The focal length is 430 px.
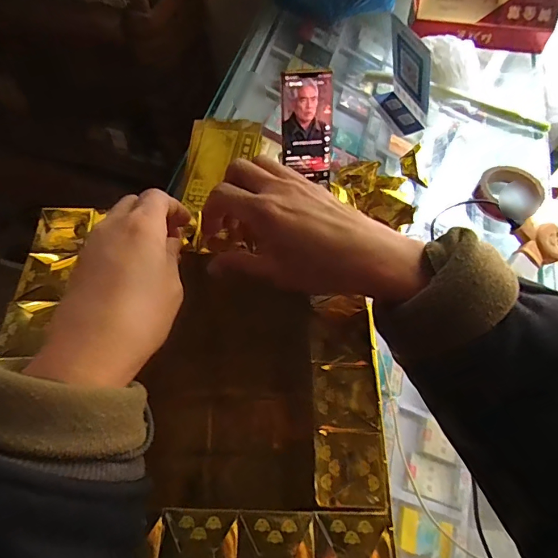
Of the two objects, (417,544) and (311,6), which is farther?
(311,6)

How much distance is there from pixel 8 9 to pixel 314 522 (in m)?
1.518

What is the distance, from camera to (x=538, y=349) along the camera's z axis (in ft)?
0.813

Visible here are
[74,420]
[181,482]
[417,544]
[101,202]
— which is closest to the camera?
[74,420]

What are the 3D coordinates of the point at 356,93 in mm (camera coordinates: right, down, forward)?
(168, -404, 951)

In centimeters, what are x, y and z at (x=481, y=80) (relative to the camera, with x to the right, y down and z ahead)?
(51.8, -51.0, 112.9)

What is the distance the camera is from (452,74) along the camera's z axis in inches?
31.95

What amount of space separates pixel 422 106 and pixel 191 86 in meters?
0.669

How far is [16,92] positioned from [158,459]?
4.517ft

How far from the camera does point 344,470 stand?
258 mm

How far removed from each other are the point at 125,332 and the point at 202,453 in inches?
13.08

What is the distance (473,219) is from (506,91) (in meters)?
0.437

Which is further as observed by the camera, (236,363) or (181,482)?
(236,363)

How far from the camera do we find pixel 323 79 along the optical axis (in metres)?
0.604

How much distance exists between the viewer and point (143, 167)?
52.97 inches

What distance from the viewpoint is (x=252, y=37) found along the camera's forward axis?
911mm

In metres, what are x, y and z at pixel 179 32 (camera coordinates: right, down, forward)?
(-0.250, -0.615, 1.078)

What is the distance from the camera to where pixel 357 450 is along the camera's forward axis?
0.863 ft

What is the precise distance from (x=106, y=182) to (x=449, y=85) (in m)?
1.122

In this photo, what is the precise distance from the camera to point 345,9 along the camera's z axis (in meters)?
0.920

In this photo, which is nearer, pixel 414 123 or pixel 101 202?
pixel 414 123

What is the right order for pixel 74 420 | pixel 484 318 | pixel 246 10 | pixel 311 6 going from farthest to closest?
pixel 246 10
pixel 311 6
pixel 484 318
pixel 74 420

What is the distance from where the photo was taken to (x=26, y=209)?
1.534 m
